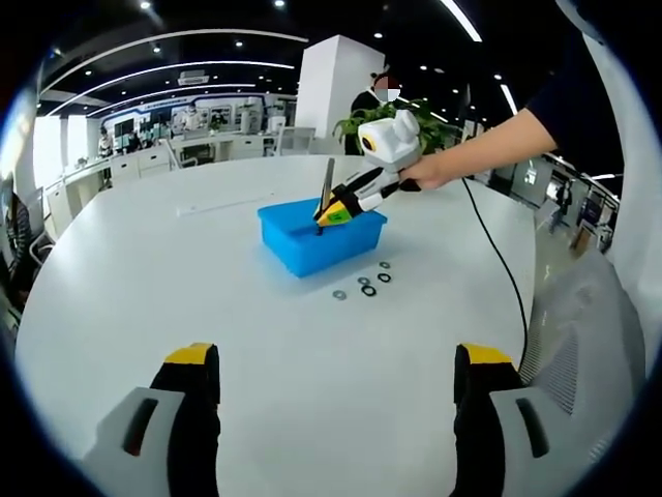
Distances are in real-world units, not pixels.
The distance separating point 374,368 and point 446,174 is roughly 27.5 cm.
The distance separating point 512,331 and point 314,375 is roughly 26.1 cm.
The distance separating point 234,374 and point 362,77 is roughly 385.4 cm.
